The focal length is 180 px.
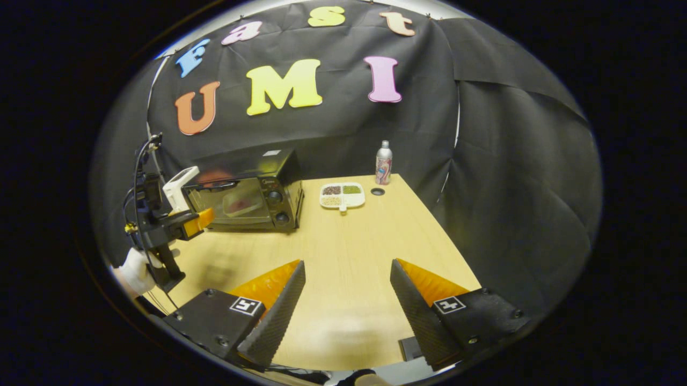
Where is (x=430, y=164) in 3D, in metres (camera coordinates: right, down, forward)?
(0.467, -0.201, 0.833)

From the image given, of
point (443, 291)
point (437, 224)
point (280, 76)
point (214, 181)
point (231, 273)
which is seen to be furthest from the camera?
point (280, 76)

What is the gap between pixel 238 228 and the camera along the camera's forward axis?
453 millimetres

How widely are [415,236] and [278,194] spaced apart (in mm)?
382

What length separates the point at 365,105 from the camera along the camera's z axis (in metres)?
0.665

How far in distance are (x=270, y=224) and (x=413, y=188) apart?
2.504ft

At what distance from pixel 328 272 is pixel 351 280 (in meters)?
0.055

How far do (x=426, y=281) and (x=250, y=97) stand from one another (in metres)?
0.890

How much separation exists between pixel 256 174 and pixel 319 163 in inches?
17.43

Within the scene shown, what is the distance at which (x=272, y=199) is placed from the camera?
39.6cm

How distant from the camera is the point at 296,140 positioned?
2.367ft

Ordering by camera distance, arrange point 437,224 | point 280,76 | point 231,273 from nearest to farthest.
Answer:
point 231,273 → point 437,224 → point 280,76

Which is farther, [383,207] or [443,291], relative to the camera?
[383,207]

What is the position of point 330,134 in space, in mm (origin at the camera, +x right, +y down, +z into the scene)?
(-64, -318, 727)

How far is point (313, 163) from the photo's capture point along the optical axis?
789mm

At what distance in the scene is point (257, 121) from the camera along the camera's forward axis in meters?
0.636

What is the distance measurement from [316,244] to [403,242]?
22.7 cm

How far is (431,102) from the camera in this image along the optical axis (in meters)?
0.647

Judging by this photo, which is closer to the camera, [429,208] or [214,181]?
[214,181]

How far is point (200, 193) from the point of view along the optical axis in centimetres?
37.4

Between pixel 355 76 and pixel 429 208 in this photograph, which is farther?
pixel 429 208

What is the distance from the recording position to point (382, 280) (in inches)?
12.65

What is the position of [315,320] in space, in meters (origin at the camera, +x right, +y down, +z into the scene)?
(-0.055, 0.265, 0.238)
